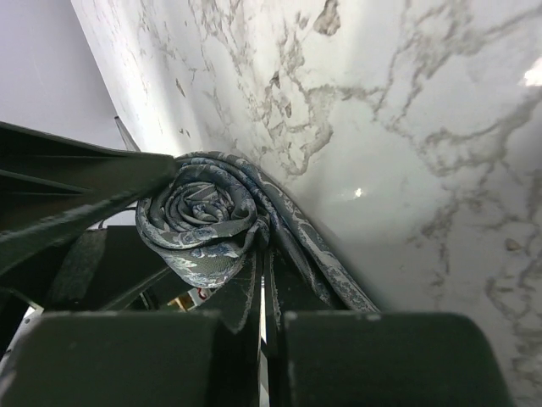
estimated depth of the point at (211, 198): 14.2 centimeters
closer: the point at (149, 267) or the point at (132, 112): the point at (149, 267)
depth of the point at (324, 132): 8.7 centimeters
the point at (50, 259) z distance from camera: 17.9 centimeters
